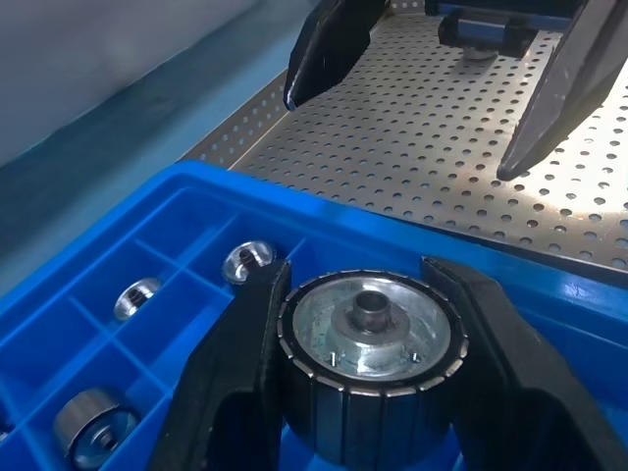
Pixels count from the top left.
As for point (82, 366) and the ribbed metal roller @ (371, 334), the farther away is point (82, 366).
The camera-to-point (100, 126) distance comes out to 20.2 in.
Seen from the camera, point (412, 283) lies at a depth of 3.5 in.
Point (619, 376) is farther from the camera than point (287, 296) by 1.9 in.
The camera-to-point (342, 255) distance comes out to 7.9 in.
